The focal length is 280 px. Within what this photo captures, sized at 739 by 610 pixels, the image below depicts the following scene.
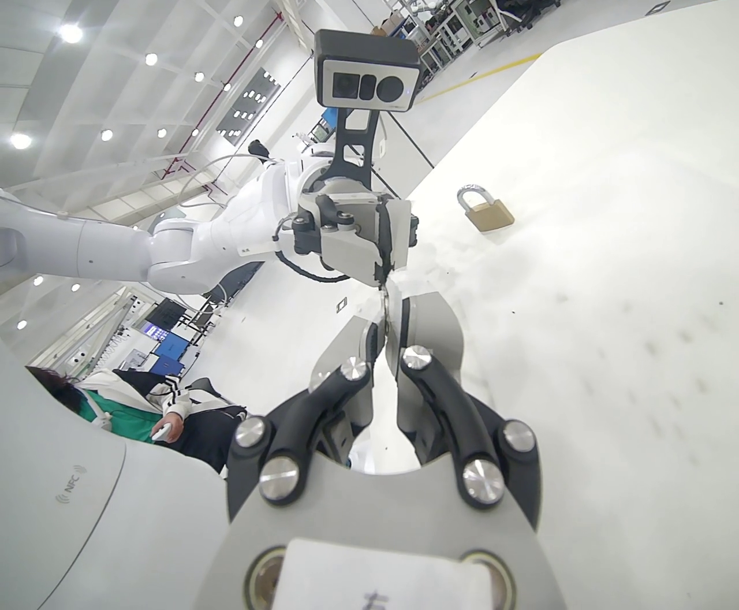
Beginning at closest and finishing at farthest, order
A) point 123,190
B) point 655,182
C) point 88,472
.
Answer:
point 655,182, point 88,472, point 123,190

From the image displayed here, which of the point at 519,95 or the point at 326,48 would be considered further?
the point at 519,95

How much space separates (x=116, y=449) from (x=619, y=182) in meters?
0.59

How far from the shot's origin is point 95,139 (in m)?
3.80

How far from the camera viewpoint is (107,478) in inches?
10.45

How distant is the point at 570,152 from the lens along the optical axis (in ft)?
0.96

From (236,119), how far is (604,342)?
714.1cm

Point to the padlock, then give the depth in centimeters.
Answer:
(489, 212), 31.2 centimeters

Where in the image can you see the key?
[381,295]

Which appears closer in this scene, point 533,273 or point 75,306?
point 533,273

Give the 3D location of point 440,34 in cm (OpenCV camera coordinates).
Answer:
(130.8, -441.9, 455.3)

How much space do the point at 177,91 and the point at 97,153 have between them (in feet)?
5.66

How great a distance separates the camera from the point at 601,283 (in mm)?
190

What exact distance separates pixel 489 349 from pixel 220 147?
7115mm

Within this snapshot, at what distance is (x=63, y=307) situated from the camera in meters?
4.30

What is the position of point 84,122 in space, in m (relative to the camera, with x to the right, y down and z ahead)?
(-3.832, -2.275, 3.405)

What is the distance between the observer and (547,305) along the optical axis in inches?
8.41

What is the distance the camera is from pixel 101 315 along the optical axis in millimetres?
4559

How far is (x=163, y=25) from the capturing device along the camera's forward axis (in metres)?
3.36
